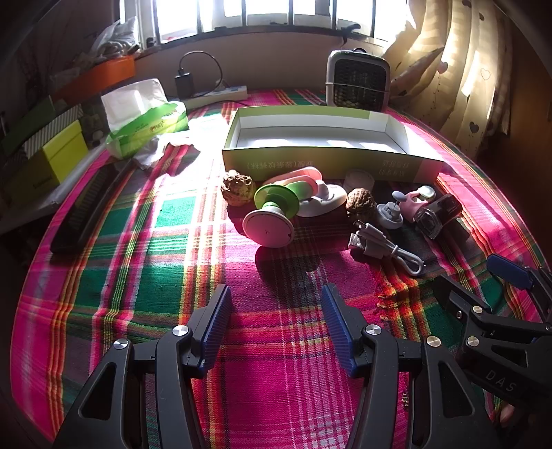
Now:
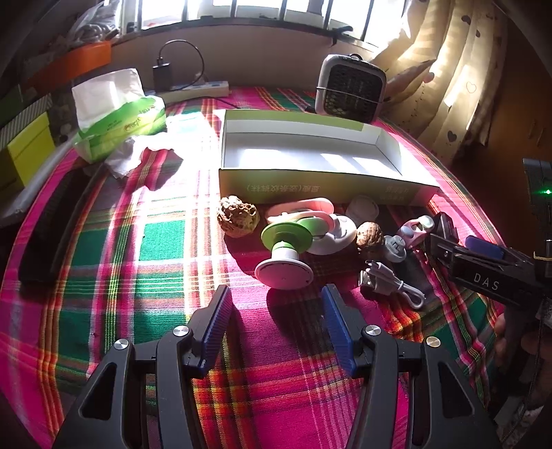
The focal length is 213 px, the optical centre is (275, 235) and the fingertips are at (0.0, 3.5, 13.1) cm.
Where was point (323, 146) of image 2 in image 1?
[331, 134]
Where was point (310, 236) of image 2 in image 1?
[296, 198]
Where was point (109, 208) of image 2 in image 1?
[135, 191]
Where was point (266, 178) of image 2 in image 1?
[264, 155]
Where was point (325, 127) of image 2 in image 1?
[333, 118]
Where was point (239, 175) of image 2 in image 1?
[239, 154]
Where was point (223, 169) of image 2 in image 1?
[225, 150]
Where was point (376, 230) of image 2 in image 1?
[363, 193]
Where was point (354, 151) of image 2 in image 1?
[362, 137]
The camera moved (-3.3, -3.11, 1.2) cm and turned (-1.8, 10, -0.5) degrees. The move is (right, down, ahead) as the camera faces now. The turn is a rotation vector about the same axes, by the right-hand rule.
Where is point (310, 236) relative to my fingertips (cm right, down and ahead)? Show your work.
Match in image 1: (296, 198)
Lens distortion: small
Without the rotation = (296, 198) rotated by (1.8, -10, 0.5) degrees = (259, 191)
Parallax in x = 259 - 310 = -51 px
Pixels from centre = 259 - 275 = -16 px
Depth = (focal length × move right - pixels from centre × move ahead) / parallax = (213 × (-3.3) - (-16) × 1.2) / (-51) = (-702.9 - (-19.2)) / (-51) = -683.7 / (-51) = 13.4 cm
Right of the camera = (x - centre x) × depth / focal length = (310 - 275) × 13.4 / 213 = 2.2 cm
Down from the camera = (y - centre y) × depth / focal length = (236 - 235) × 13.4 / 213 = 0.1 cm
Offset = (right, down, depth) - fingertips = (2.2, 0.1, 13.4) - (0.0, 3.5, 13.1) = (2.2, -3.4, 0.3) cm
Is that point where the fingertips would close? no
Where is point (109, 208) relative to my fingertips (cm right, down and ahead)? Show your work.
Match in image 1: (135, 191)
Lens distortion: too large to triangulate
Estimated depth ≈ 15.6 cm
Right of the camera ≈ -15.8 cm
Down from the camera ≈ -2.6 cm
Offset = (right, down, depth) - fingertips = (-15.8, -2.6, 15.6) - (0.0, 3.5, 13.1) = (-15.8, -6.1, 2.5) cm
Is that point where the fingertips would close? no
